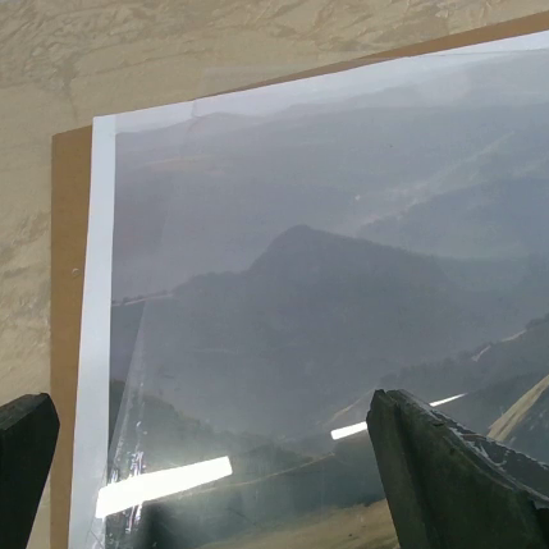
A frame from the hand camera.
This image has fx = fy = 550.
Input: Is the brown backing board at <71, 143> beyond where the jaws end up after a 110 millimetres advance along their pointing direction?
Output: Yes
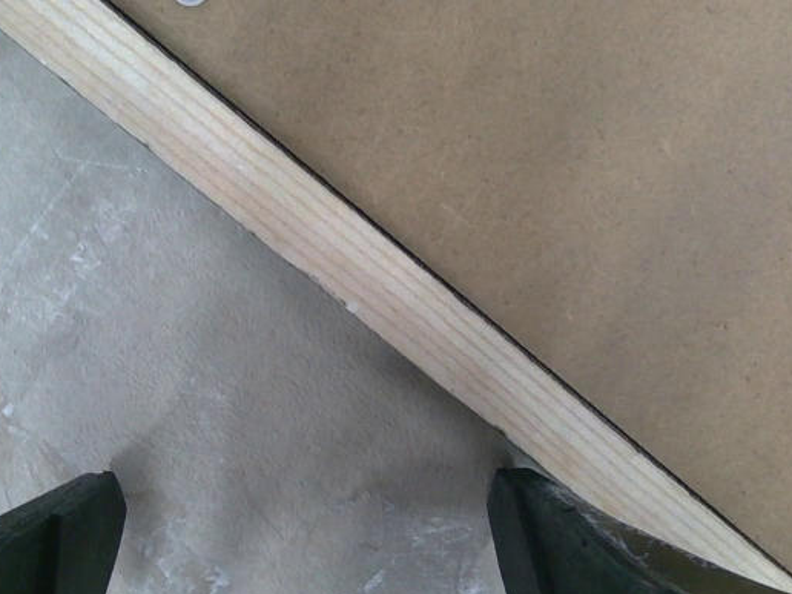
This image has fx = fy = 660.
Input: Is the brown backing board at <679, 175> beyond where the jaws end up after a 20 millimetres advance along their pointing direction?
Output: Yes
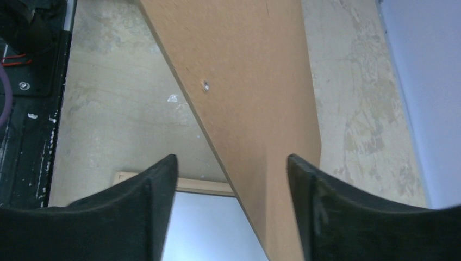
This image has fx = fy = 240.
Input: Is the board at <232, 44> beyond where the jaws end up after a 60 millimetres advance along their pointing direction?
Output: No
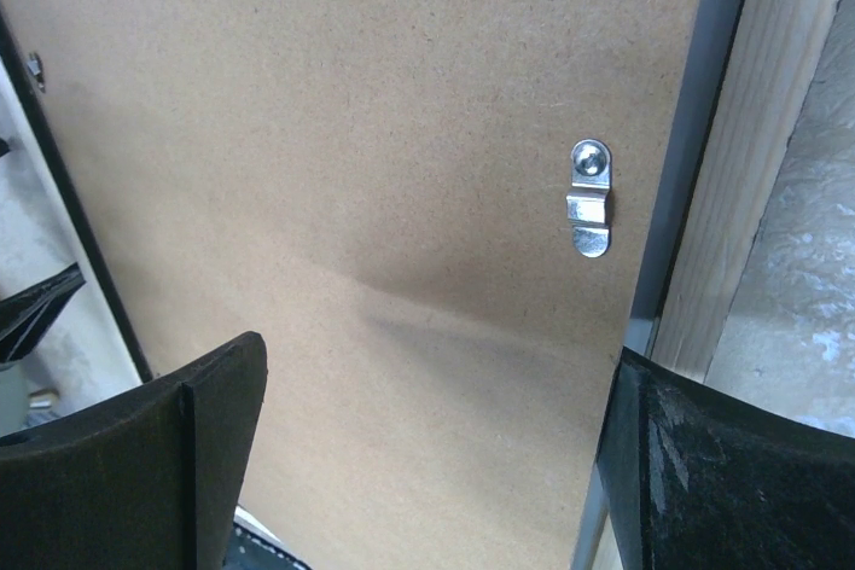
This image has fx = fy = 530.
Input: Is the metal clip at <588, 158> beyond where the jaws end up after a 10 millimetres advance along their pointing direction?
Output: Yes
